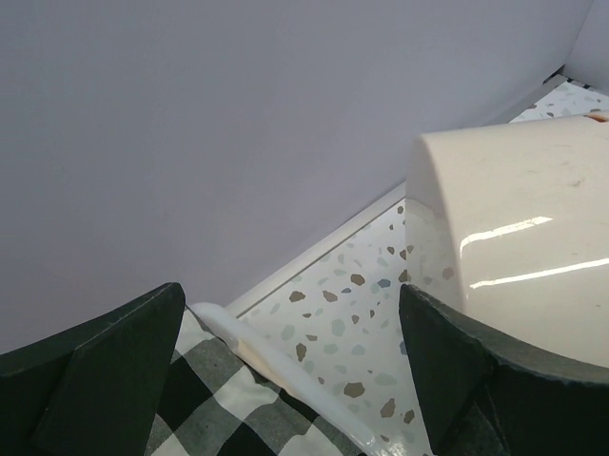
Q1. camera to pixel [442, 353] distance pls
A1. Its depth is about 0.102 m.

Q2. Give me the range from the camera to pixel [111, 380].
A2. Approximately 0.093 m.

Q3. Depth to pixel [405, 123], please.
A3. That's 0.483 m.

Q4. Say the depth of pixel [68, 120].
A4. Estimated at 0.243 m.

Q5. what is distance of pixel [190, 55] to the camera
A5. Roughly 0.266 m from the viewpoint.

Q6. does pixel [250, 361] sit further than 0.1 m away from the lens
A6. yes

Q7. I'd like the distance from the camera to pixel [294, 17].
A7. The camera is 0.296 m from pixel [294, 17].

